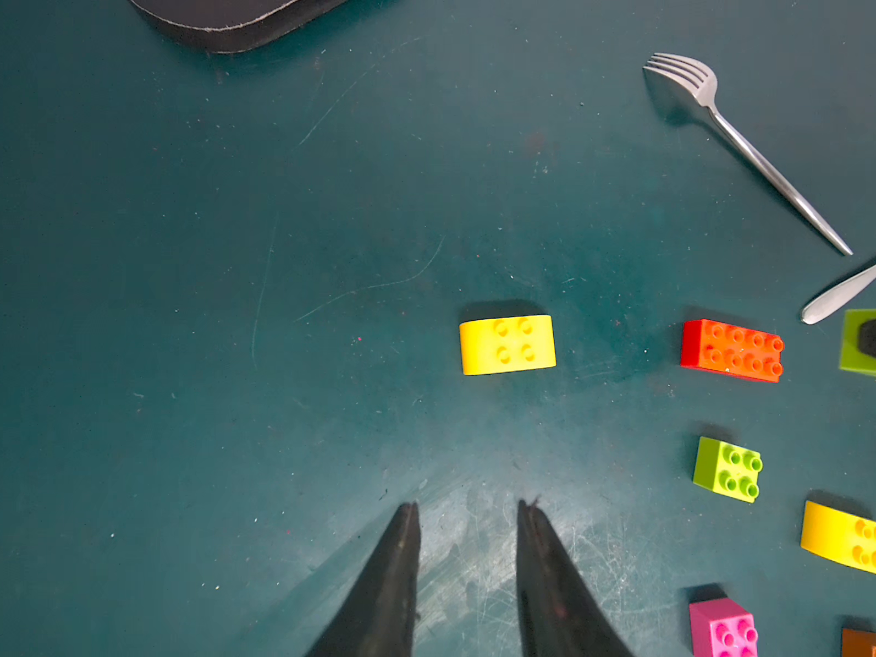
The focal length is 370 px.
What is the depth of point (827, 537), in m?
0.260
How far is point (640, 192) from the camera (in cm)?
28.3
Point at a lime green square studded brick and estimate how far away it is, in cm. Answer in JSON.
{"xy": [728, 466], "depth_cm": 24.7}
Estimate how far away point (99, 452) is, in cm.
20.7
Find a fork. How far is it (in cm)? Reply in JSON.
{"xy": [681, 70], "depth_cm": 28.7}
